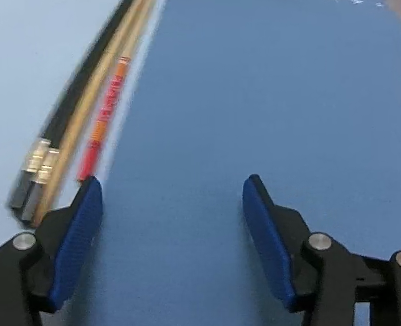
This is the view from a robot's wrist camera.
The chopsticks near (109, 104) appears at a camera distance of 6.3 inches.
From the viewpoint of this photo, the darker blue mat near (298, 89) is 7.1 inches away.
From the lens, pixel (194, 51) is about 7.7 inches away.
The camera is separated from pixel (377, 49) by 8.5 inches.
